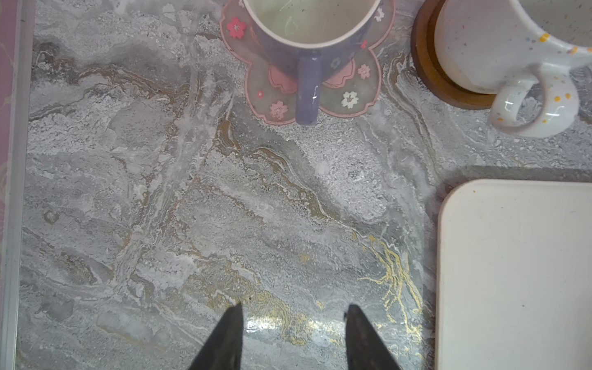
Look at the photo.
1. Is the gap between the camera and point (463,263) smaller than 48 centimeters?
yep
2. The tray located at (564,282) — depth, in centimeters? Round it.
~24 centimeters
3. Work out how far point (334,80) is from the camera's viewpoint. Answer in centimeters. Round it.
~24 centimeters
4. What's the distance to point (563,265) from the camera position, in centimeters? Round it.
~24 centimeters
